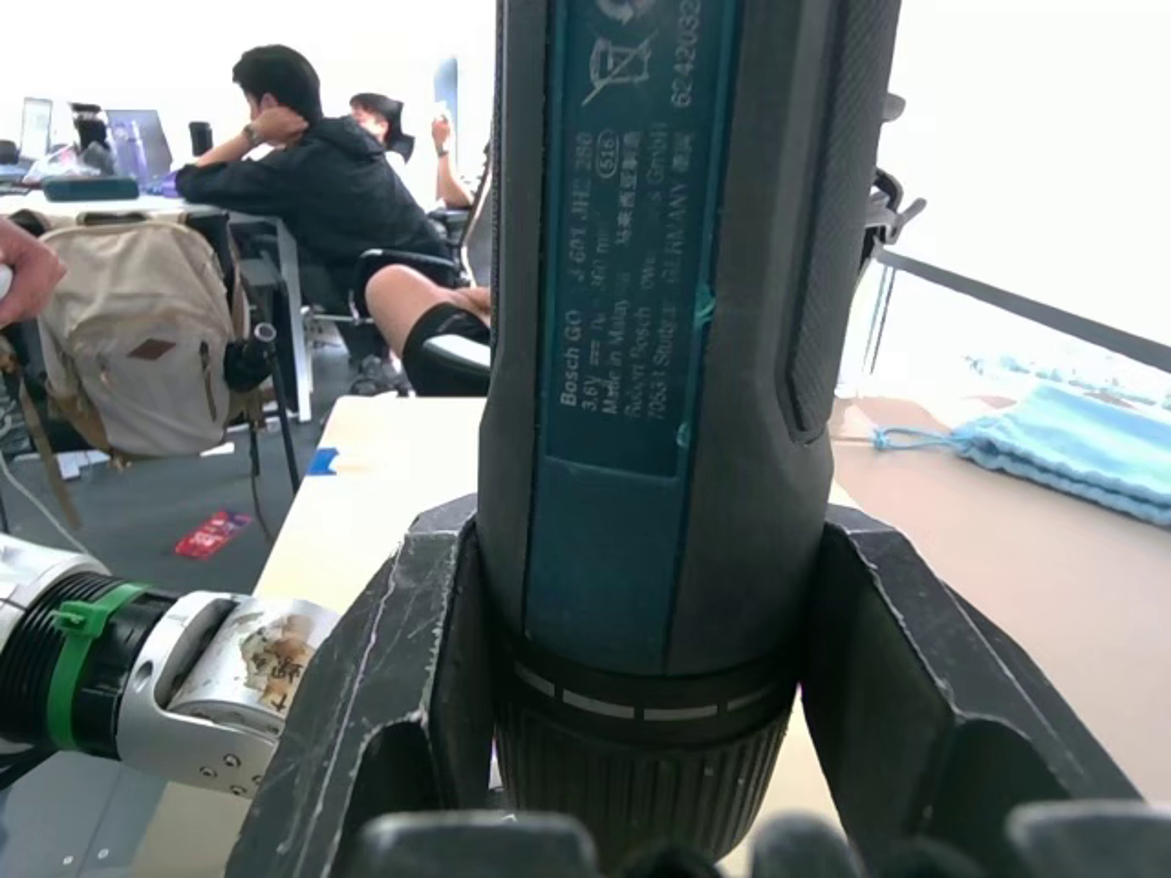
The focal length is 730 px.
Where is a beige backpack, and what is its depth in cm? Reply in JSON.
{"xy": [128, 341], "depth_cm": 112.3}
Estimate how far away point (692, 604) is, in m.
0.069
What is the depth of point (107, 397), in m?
1.159
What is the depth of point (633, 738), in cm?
7.4
